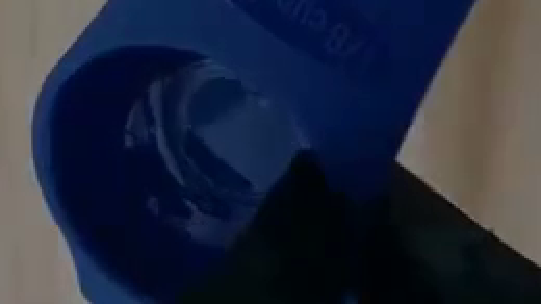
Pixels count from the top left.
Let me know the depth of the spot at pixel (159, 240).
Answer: Looks like 11 cm.
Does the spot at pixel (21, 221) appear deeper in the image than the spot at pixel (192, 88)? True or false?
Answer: True.
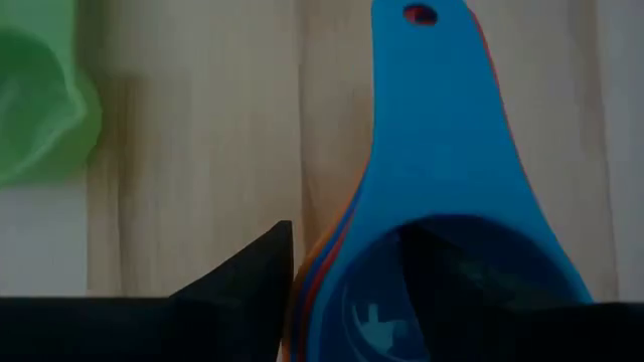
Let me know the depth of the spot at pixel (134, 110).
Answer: Looks like 13 cm.
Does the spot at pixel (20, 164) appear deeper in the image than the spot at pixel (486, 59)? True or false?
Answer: True.
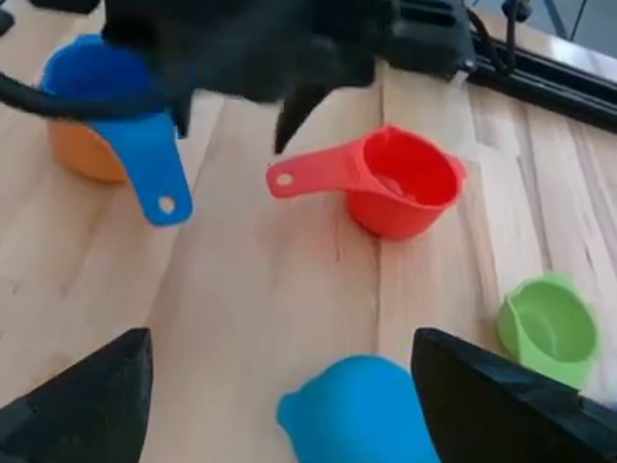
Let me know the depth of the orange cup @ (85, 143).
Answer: Looks like 31 cm.
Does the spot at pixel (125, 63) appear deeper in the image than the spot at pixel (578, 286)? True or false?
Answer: False.
